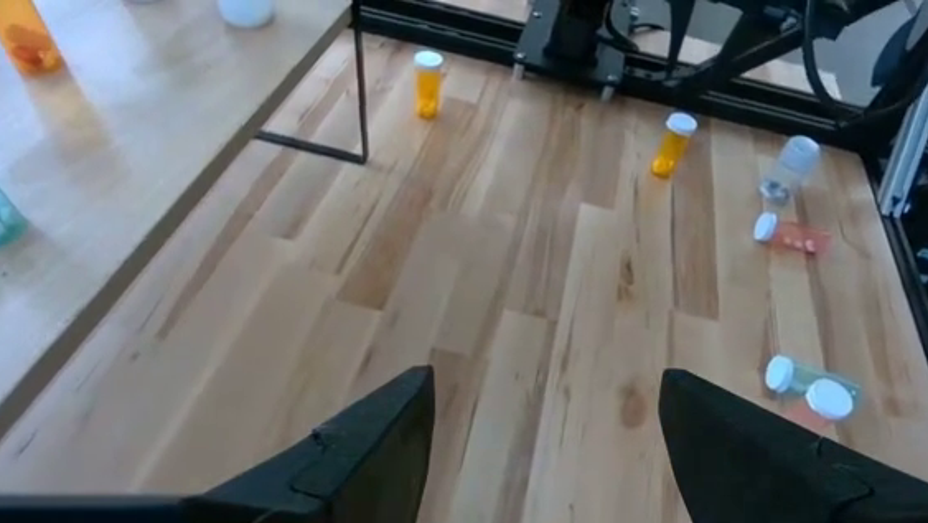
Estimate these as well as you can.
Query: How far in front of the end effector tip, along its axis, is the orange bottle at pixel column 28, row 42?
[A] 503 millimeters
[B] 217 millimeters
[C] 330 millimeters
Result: B
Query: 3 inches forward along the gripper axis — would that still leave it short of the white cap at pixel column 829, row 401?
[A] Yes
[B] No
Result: A
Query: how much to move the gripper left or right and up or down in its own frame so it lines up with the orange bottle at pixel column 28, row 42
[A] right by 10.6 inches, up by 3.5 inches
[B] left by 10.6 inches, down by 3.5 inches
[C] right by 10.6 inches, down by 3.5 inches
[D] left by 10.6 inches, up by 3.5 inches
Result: D
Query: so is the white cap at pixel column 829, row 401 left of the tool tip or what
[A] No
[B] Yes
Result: A
